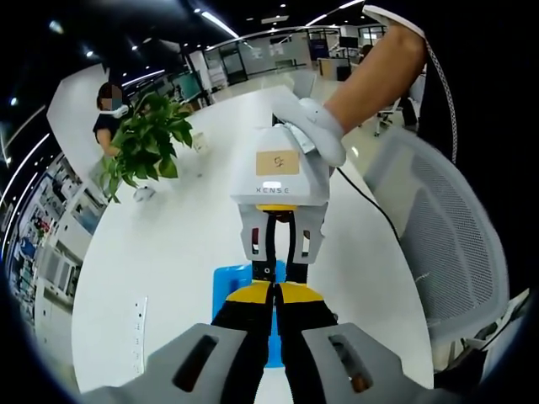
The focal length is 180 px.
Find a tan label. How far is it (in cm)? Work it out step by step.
Pixel: (272, 163)
Edge pixels: (256, 163), (299, 162)
Apparent size = √((299 - 256)² + (163 - 162)²) = 43 px
True size ≈ 2.5 cm
Depth = focal length · true size / apparent size = 180 · 2.5 / 43 = 10.5 cm
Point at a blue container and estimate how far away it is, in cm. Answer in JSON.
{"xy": [229, 278], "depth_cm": 29.7}
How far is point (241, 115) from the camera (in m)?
0.946
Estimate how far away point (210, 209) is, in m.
0.460
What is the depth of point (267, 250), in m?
0.175
